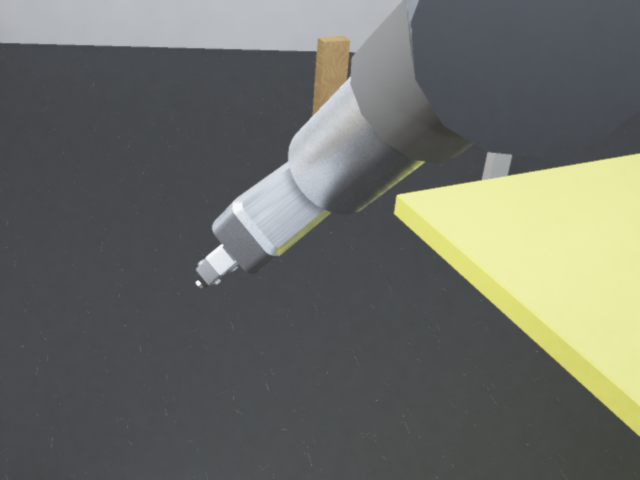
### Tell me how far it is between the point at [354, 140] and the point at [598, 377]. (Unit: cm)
42.3

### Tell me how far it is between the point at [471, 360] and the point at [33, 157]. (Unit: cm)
153.8

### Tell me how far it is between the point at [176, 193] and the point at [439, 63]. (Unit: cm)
194.4

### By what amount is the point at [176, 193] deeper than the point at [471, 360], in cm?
56.8

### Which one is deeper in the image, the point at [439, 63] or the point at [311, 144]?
point at [311, 144]

